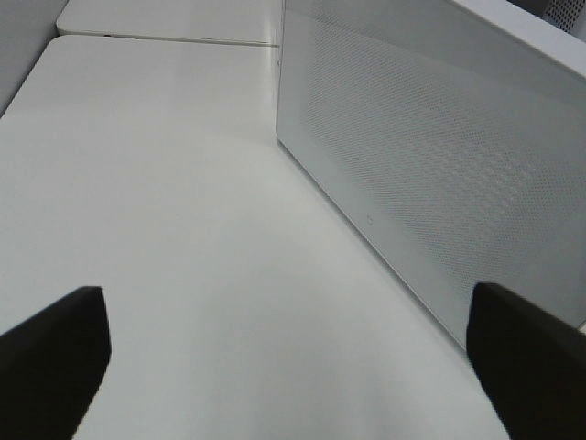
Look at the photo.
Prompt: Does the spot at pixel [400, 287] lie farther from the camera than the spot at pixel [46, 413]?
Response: yes

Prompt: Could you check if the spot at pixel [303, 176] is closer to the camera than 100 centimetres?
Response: yes

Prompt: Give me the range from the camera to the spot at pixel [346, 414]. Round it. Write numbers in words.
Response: thirty-three centimetres

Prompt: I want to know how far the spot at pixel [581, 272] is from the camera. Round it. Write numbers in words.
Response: twenty-four centimetres

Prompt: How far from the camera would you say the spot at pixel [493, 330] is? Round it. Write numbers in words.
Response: eleven centimetres

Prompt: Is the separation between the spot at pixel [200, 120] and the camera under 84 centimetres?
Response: yes

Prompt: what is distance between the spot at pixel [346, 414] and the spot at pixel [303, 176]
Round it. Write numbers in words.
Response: twenty-four centimetres

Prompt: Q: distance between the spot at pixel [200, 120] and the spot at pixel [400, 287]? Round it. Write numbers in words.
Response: thirty centimetres

